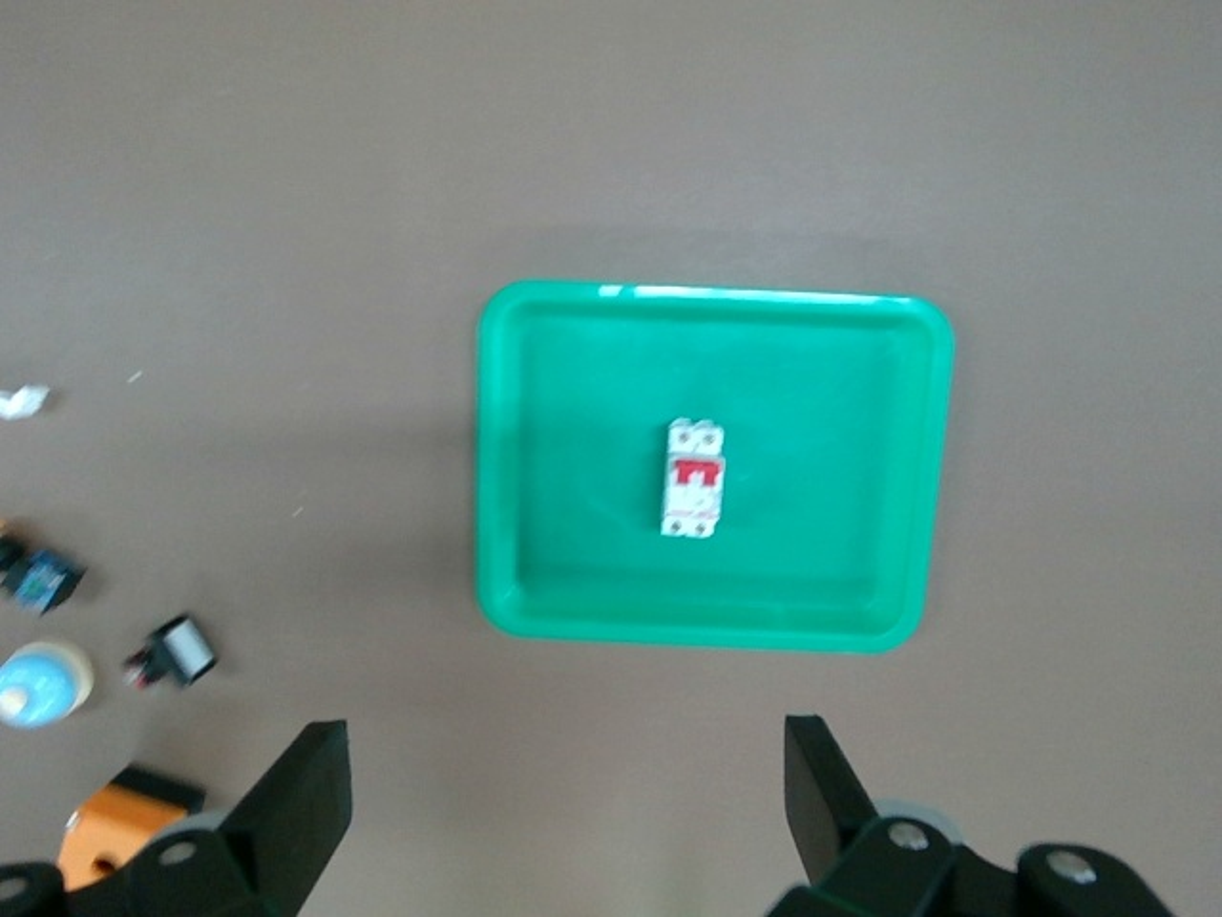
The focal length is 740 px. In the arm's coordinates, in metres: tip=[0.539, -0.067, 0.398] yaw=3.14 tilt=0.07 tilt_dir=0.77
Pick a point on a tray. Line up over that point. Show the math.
Tray: pixel (552, 595)
Going straight down, the gripper lands at: (622, 453)
Offset right in the image ≈ -0.056 m
Offset up in the image ≈ -0.111 m
Image right, in the arm's axes = (cos(yaw), sin(yaw)) = (cos(3.14), sin(3.14)) = (-1.000, 0.002)
Image up, in the arm's axes = (-sin(yaw), cos(yaw)) = (-0.002, -1.000)
Move = offset right × image right + offset up × image up = -0.056 × (-1.000, 0.002) + (-0.111) × (-0.002, -1.000) = (0.056, 0.111) m
Target = tip + move = (0.539, -0.067) + (0.056, 0.111) = (0.595, 0.044) m
Length of the move = √(0.056² + 0.111²) = 0.124 m
Lined up to begin with (within 0.02 m)? 0.124 ≥ 0.02, so no
